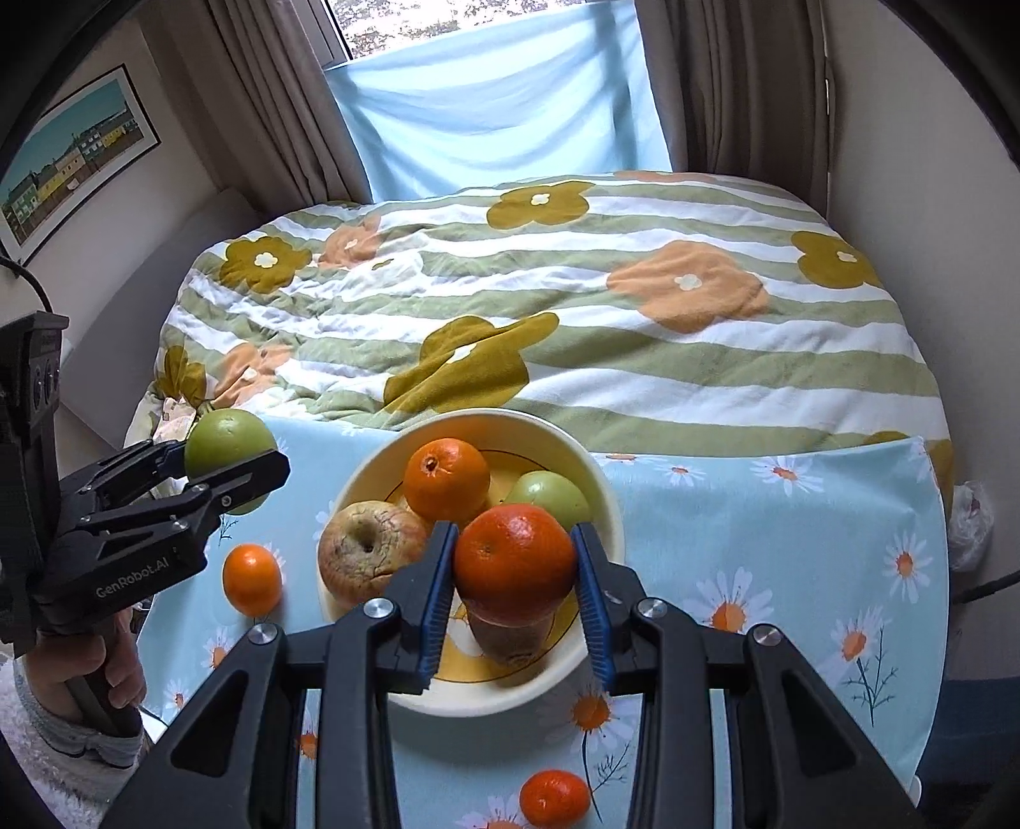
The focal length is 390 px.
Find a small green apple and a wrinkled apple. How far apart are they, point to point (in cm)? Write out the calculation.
Small green apple: pixel (553, 494), depth ≈ 20.6 cm
Wrinkled apple: pixel (370, 551), depth ≈ 20.5 cm
Gap across the image ≈ 10.7 cm
Depth gap = 20.6 - 20.5 = 0.1 cm
Distance = sqrt(gap across the image^2 + depth gap^2) = sqrt(10.7^2 + 0.1^2) = 10.7 cm
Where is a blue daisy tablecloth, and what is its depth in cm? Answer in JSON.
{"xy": [796, 554], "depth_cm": 19.5}
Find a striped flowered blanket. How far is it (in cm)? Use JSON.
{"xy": [542, 306], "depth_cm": 66.2}
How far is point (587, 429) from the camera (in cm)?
50.2
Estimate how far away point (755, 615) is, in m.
0.185
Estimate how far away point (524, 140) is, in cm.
108.1
